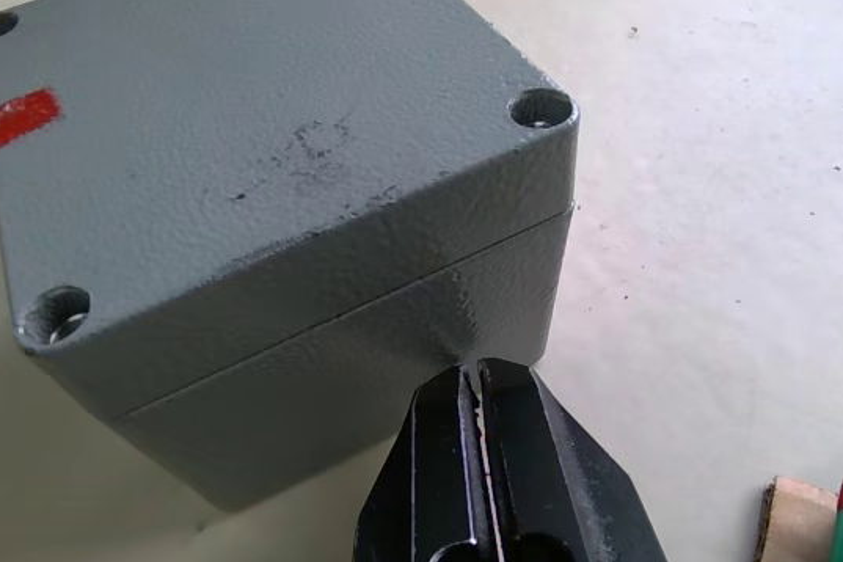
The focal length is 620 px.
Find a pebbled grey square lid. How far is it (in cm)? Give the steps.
Location: (272, 149)
Edge pixels: (2, 242), (483, 23)
Size in pixels = sqrt((483 - 2)^2 + (242 - 23)^2) = 529 px
Actual size ≈ 6.9 cm
Depth = focal length * actual size / size in pixels = 620 * 6.9 / 529 = 8.1 cm
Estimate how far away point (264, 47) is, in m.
0.09
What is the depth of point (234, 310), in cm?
7.3
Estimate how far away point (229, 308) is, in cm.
7.2
